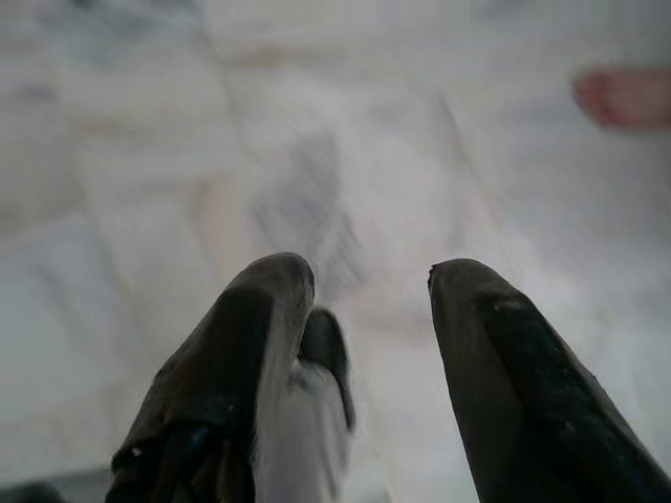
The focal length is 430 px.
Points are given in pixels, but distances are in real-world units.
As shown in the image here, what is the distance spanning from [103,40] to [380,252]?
0.653m

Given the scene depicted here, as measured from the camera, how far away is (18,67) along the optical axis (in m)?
0.796

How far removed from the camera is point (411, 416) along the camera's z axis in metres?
0.593

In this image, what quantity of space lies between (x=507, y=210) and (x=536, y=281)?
4.35 inches

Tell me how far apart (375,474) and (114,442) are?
15.75 inches

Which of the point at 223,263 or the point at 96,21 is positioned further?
the point at 96,21

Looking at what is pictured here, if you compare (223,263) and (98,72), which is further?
(98,72)

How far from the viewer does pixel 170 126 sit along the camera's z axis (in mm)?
719

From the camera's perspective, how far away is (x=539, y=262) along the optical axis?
2.004 ft

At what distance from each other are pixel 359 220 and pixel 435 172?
133 millimetres

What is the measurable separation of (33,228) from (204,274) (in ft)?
1.192

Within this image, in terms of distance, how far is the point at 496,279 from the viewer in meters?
0.081

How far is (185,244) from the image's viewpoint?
651 mm

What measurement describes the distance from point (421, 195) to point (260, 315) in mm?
576

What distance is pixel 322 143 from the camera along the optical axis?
0.636 m

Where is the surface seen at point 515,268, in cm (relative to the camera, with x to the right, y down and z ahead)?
(26.2, 2.9, 60.8)

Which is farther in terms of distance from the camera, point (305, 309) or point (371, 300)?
point (371, 300)

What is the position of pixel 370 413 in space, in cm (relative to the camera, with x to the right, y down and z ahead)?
(5.2, 23.3, 59.8)

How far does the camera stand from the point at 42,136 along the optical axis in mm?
783

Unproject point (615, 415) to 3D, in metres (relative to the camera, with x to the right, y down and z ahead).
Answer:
(0.039, 0.023, 0.057)

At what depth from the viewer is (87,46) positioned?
0.785 m

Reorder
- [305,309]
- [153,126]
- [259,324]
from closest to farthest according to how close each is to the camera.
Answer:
1. [259,324]
2. [305,309]
3. [153,126]

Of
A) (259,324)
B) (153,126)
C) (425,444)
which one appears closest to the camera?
(259,324)
